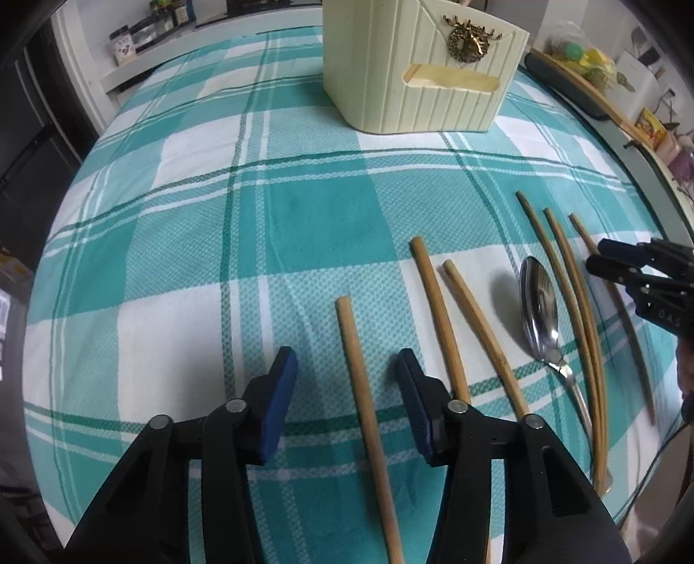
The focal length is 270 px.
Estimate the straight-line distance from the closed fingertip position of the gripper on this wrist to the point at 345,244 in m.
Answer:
0.060

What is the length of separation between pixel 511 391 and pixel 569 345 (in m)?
0.062

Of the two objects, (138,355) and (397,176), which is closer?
(138,355)

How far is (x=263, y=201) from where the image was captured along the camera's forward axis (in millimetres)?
157

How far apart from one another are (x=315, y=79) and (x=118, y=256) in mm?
269

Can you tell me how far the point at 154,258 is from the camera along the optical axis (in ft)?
0.461

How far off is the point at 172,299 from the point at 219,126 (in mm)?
170

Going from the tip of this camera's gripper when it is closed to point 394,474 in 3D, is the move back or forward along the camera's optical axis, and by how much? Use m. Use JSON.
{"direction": "back", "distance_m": 0.031}

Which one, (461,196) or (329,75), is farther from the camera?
(329,75)

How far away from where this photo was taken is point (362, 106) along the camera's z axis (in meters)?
0.169

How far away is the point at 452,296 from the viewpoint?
0.135m

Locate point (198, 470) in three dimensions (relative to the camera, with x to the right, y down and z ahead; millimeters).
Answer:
(-72, 90, 94)

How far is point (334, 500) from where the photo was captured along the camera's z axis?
0.306 ft

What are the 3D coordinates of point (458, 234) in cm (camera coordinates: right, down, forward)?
(7.0, -3.3, 15.2)

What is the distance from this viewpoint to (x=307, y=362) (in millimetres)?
120

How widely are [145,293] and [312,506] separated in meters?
0.148

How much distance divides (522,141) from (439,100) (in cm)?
12.5

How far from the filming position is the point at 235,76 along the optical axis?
0.250 metres

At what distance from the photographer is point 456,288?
13.5 centimetres

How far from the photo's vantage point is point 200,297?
13.1cm

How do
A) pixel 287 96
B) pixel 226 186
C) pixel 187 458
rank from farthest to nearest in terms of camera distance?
pixel 287 96, pixel 226 186, pixel 187 458

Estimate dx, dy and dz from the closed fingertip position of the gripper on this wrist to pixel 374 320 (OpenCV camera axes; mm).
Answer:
(15, -19, -1)

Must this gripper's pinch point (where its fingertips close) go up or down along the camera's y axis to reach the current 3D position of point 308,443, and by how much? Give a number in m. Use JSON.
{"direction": "down", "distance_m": 0.035}

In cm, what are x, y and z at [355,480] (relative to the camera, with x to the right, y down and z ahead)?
(0.5, 8.7, 9.8)

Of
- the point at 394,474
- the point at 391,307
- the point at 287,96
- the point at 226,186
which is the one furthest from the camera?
the point at 287,96

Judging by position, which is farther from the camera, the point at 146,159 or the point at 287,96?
the point at 287,96

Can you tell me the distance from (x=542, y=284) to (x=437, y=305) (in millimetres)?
59
